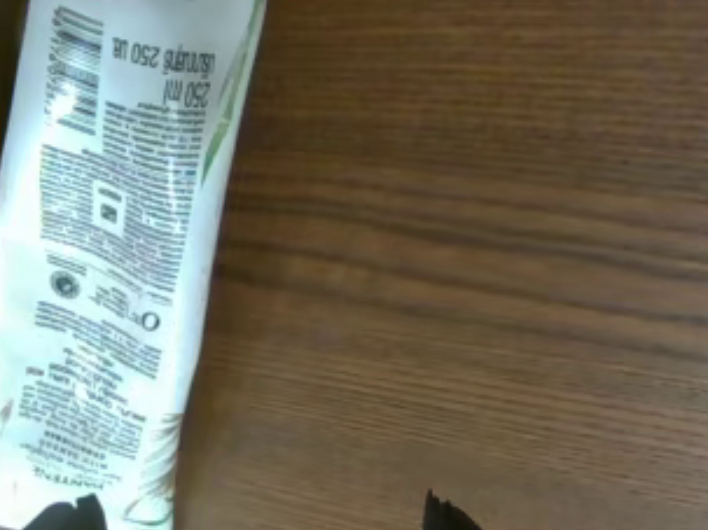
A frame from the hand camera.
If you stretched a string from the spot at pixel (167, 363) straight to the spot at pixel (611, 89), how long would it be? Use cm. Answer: 12 cm
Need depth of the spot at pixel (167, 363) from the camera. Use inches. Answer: 7 in
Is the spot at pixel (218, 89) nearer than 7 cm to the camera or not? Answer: No
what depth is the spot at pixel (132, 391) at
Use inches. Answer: 8 in
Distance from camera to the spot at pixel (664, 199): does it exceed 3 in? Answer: Yes
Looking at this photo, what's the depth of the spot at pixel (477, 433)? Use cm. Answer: 21 cm
